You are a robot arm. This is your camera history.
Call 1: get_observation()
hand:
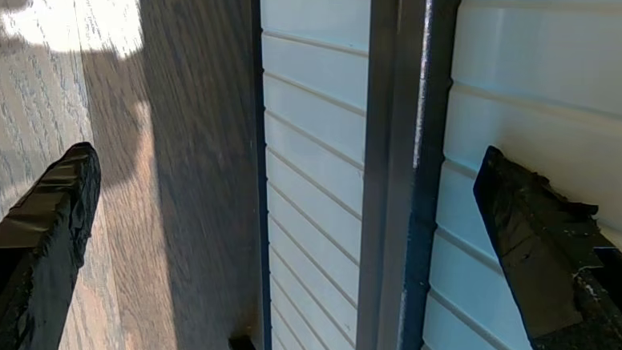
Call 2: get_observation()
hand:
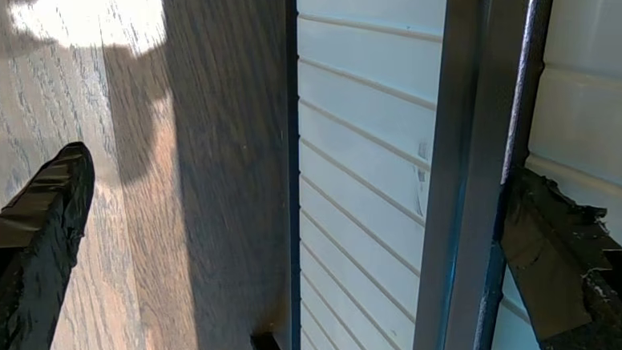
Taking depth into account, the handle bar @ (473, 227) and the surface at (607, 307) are 5.2cm apart.
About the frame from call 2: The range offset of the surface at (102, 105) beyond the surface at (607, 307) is 25.8cm.
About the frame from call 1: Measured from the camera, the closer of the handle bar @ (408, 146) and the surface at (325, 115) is the handle bar @ (408, 146).
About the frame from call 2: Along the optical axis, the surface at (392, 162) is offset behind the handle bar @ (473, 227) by 5.2cm.
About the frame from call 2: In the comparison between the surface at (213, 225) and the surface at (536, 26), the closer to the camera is the surface at (536, 26).
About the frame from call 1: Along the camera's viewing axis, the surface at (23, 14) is 32.2cm out.
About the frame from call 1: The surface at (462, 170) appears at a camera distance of 15.0cm.
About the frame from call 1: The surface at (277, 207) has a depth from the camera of 30.2cm.
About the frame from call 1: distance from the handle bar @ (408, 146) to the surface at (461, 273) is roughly 4.0cm
